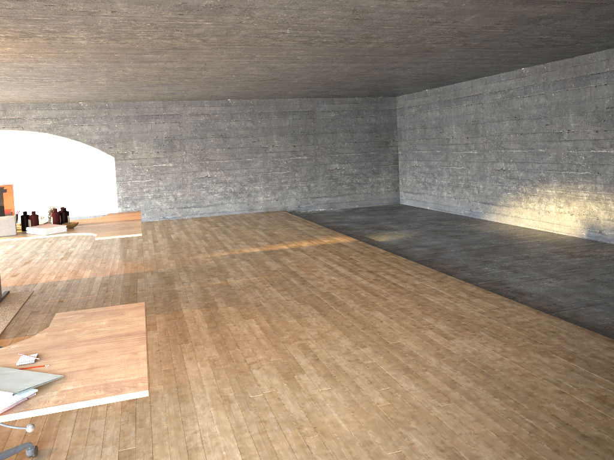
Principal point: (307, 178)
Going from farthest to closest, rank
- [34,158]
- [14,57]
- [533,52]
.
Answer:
1. [34,158]
2. [533,52]
3. [14,57]

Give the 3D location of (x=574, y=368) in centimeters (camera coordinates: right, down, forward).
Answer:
(162, 115, 321)

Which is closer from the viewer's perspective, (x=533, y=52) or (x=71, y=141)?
(x=533, y=52)

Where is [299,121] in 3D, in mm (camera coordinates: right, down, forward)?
(-171, -1295, 12063)

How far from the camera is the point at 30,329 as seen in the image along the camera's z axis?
4437 mm

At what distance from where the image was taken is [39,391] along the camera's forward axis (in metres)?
1.56

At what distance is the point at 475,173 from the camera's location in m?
9.94

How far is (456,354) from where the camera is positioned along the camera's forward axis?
350 centimetres

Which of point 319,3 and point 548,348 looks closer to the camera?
point 548,348

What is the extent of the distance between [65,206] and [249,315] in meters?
7.86

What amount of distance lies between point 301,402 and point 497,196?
7.33 metres

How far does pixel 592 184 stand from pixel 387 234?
308cm

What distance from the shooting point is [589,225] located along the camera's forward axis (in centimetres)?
749

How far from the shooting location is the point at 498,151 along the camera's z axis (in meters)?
9.27

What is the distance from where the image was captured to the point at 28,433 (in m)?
2.75

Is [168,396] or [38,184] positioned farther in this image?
[38,184]

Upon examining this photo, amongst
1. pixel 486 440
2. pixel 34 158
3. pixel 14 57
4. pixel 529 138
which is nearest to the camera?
pixel 486 440

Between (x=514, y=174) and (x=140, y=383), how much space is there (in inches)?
330

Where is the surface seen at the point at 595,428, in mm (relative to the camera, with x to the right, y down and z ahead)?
(1387, 1204, 2548)

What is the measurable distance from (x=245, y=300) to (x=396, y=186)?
8430mm

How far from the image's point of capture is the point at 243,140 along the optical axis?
38.3 feet

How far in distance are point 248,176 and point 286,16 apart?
753cm

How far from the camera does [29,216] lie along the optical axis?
5.07 metres
